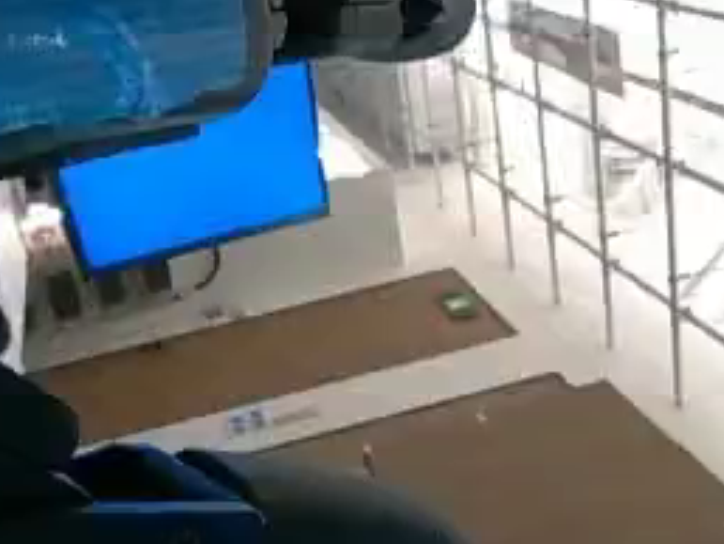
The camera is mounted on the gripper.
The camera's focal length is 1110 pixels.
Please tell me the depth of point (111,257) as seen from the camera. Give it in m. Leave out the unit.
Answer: 1.5
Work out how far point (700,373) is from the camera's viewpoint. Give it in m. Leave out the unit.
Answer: 4.1
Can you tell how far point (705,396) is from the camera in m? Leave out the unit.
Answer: 4.1
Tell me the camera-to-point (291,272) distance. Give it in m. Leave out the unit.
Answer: 5.4
